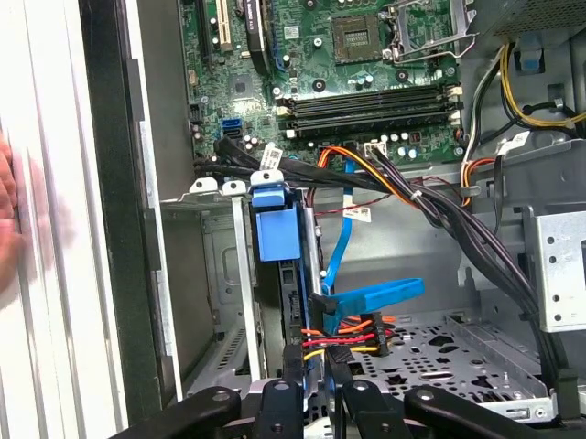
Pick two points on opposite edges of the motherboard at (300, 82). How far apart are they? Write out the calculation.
Real size ≈ 24.3 cm
Edges: (188, 82), (459, 82)
Apparent size = 459 − 188 = 271 px
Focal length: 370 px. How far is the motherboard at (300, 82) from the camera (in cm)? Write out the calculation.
Depth = focal length × real size / apparent size = 370 × 24.3 / 271 = 33.2 cm
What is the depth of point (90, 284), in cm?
36.1
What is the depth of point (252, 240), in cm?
19.8
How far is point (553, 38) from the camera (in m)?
0.31
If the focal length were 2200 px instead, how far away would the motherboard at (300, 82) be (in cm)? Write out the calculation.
Depth = focal length × real size / apparent size = 2200 × 24.3 / 271 = 197.3 cm
